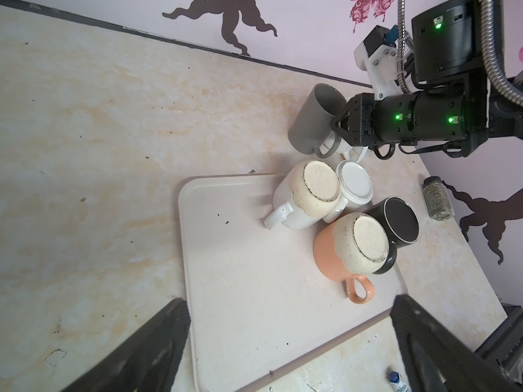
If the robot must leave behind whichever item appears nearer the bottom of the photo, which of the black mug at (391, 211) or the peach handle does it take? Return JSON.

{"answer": "the black mug"}

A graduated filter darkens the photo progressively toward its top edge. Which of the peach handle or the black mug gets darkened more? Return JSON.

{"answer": "the black mug"}

